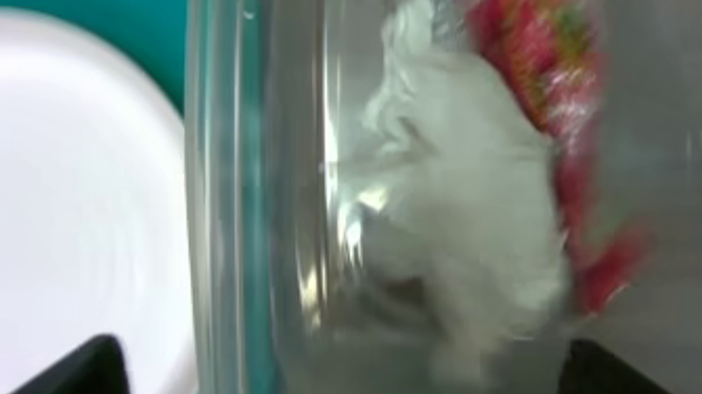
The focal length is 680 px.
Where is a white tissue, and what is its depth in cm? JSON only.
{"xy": [459, 162], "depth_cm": 21.4}
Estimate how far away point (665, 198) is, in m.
0.234
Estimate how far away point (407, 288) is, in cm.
23.9
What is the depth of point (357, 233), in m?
0.243
